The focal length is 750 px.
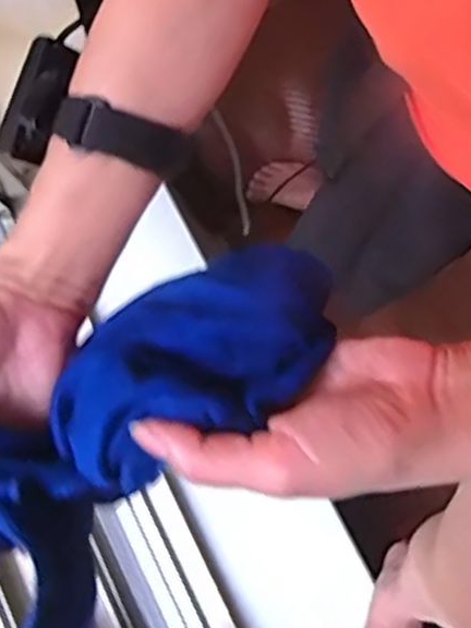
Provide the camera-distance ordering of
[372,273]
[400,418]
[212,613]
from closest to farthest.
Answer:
[400,418]
[372,273]
[212,613]

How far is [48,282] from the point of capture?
36.7cm

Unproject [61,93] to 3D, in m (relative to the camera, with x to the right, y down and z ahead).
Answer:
(-0.090, -0.113, 0.369)

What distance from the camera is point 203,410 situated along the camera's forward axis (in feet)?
0.99

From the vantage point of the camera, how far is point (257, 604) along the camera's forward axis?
1126mm

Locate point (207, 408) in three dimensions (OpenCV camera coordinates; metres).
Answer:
(-0.012, 0.034, 0.301)

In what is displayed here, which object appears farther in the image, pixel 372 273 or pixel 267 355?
pixel 372 273

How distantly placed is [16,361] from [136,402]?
3.53 inches

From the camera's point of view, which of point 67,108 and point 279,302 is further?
point 67,108

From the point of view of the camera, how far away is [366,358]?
317 mm

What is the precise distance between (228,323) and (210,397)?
0.109ft

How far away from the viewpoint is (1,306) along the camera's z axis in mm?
359

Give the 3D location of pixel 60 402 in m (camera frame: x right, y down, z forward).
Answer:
(-0.077, 0.037, 0.337)

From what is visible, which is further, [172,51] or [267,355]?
[172,51]

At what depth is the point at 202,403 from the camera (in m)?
0.30

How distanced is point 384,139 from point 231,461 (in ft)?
0.88

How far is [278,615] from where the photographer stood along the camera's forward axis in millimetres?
1121

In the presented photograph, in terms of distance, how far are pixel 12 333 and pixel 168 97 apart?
13.8 cm

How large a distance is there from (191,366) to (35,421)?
9.8cm

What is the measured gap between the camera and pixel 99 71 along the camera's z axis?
351 millimetres

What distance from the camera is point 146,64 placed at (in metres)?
0.35

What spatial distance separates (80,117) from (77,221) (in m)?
0.05

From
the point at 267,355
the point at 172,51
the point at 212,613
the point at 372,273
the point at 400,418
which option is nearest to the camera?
the point at 400,418
